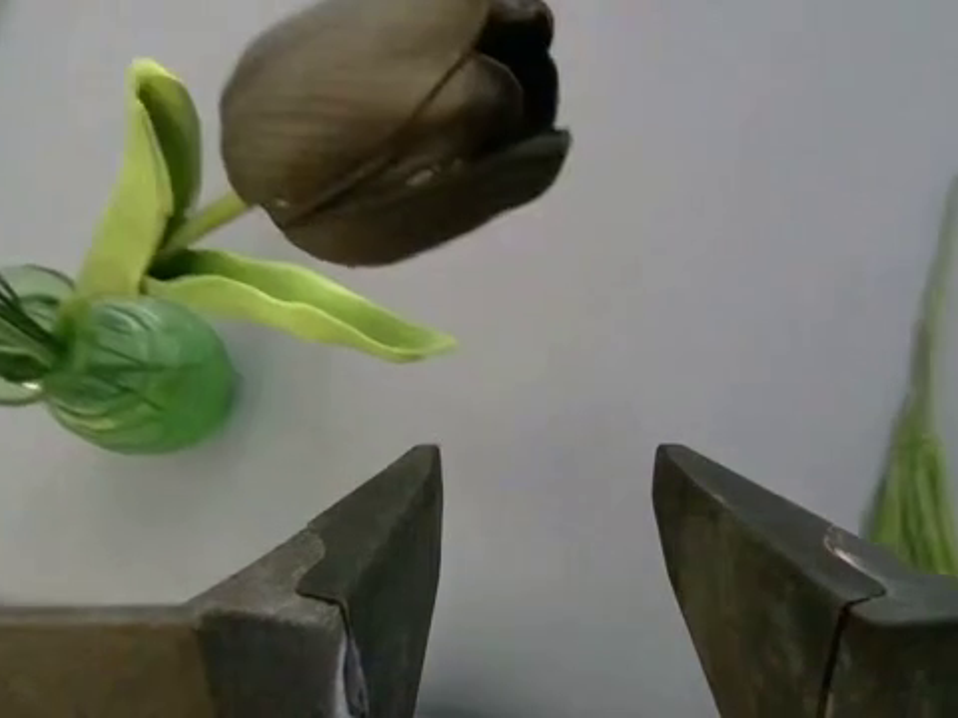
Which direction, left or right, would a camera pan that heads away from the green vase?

right

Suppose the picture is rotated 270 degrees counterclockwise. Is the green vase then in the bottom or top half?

top

